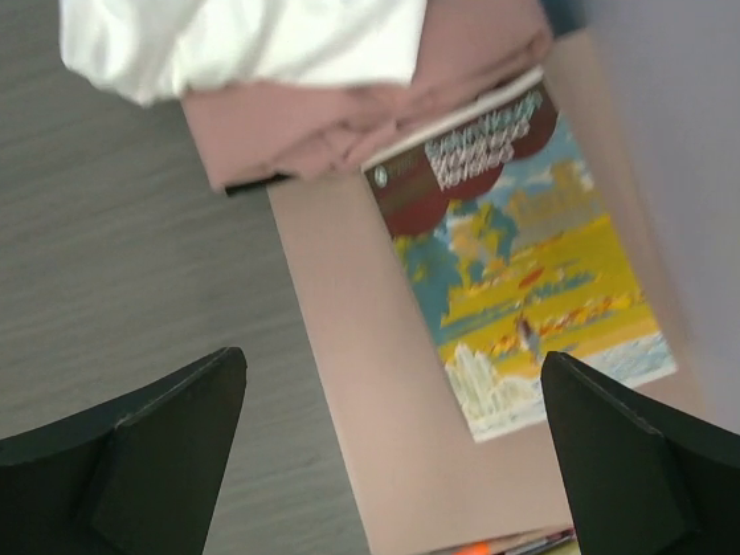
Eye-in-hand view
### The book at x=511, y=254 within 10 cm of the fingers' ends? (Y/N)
N

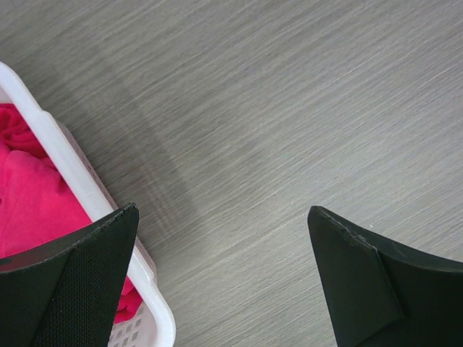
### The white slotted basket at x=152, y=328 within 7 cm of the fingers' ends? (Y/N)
N

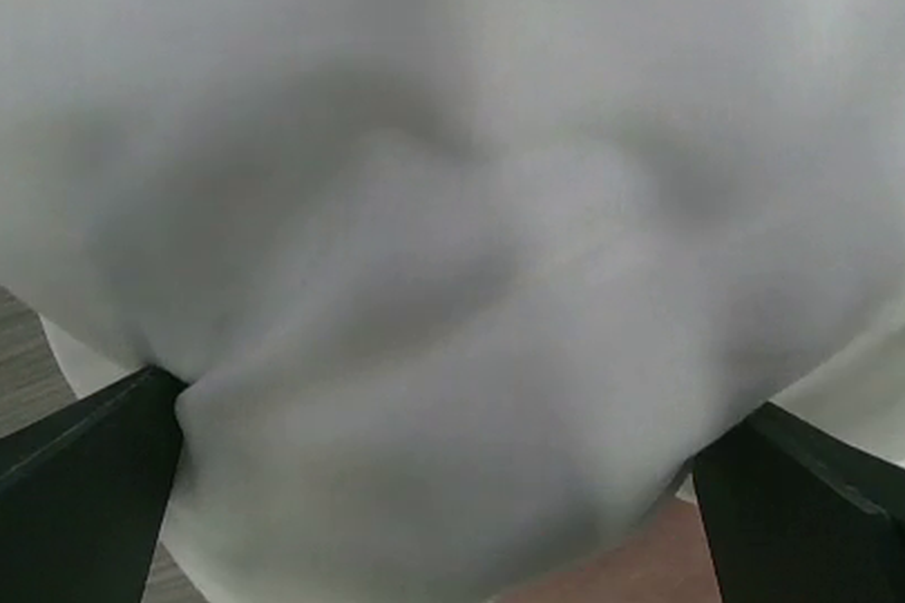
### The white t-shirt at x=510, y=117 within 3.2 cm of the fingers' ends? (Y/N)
N

